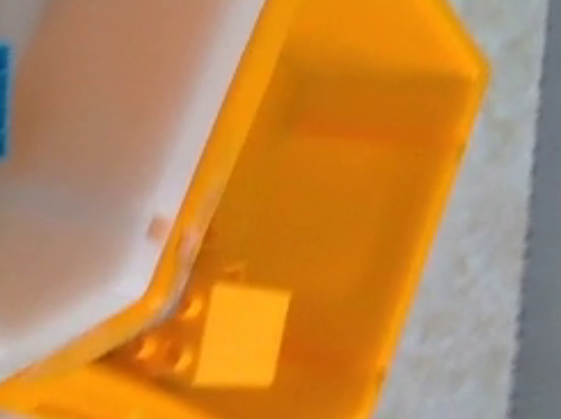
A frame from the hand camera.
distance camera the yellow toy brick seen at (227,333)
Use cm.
27.7
